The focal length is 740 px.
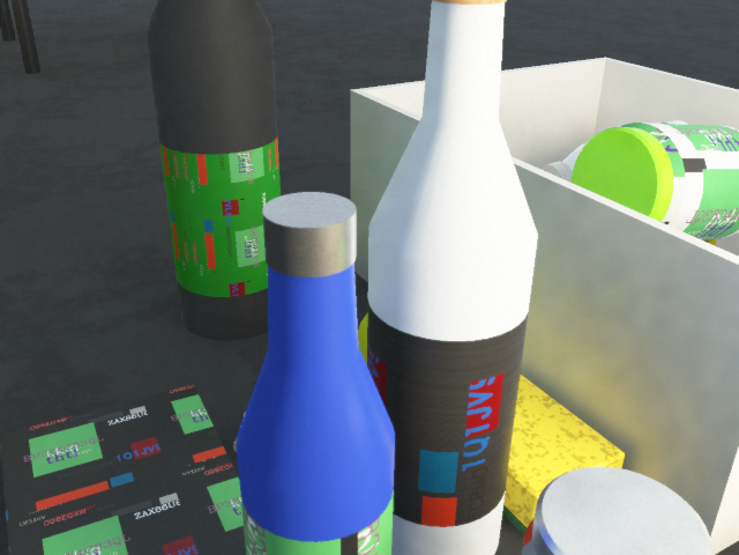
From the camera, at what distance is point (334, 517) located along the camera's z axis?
0.26 meters

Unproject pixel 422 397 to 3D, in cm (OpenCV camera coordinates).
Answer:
(2.4, 5.4, 33.5)

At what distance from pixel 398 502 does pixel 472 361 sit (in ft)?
0.31

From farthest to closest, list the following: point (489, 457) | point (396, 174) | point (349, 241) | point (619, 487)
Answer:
point (489, 457), point (396, 174), point (619, 487), point (349, 241)

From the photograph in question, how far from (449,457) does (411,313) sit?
0.08 m

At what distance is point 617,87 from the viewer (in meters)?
0.75

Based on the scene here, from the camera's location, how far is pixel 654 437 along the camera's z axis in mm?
413

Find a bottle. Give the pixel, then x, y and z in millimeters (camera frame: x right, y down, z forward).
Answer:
(314, 398), at (-19, 41, 249)

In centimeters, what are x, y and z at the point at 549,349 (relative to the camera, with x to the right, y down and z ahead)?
(11.6, 4.6, 47.6)

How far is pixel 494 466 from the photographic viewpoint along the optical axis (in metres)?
0.36

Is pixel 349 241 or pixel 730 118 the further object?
pixel 730 118

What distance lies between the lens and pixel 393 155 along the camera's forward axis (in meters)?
0.59

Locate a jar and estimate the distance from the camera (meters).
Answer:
(667, 174), 0.462 meters

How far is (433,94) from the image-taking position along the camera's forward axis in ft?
0.98

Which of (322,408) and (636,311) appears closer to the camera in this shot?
(322,408)

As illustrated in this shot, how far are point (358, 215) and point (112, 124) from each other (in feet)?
2.03

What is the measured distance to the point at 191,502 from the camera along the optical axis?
0.40 meters

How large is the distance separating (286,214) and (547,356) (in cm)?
29.2

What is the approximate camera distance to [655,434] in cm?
41.2
